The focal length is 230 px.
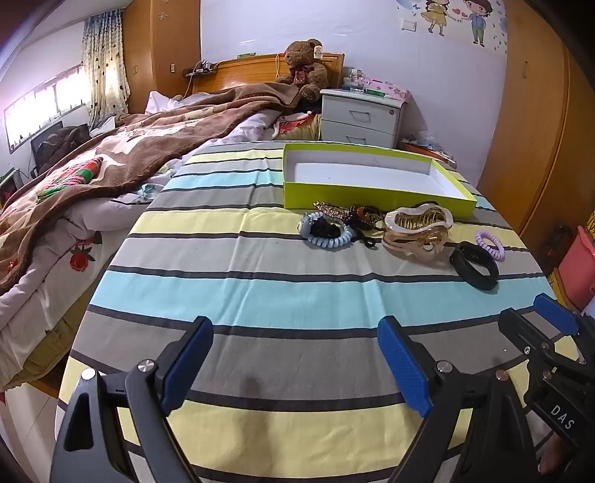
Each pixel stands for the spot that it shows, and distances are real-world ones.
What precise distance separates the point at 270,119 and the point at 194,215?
82.6 cm

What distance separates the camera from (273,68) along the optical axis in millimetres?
1253

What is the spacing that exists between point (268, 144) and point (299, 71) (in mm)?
996

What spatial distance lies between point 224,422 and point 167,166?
23.04 inches

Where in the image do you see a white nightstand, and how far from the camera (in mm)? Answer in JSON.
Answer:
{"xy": [361, 117], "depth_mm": 907}

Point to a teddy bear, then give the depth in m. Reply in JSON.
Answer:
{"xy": [307, 69], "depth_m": 0.962}

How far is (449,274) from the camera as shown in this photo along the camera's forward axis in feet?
0.63

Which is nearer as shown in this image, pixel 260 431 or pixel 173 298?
pixel 260 431

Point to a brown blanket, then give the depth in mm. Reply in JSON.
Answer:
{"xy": [123, 149], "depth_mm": 664}

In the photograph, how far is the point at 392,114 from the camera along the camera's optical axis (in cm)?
82.3

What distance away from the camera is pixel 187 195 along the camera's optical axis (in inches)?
11.06

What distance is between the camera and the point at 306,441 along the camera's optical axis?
99 millimetres

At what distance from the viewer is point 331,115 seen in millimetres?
968

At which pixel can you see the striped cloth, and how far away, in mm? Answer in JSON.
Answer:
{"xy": [260, 290], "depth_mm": 177}

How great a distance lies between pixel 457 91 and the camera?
836 millimetres

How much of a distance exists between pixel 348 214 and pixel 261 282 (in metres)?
0.11

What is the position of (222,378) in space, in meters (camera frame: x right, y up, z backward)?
(-0.045, -0.078, -0.125)

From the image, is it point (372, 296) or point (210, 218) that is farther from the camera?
point (210, 218)

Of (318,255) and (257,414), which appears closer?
(257,414)

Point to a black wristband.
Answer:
[474, 266]

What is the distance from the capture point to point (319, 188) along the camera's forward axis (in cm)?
23.5

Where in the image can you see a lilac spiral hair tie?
(491,245)

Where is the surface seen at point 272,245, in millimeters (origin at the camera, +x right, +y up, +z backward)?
(-20, 10, -214)
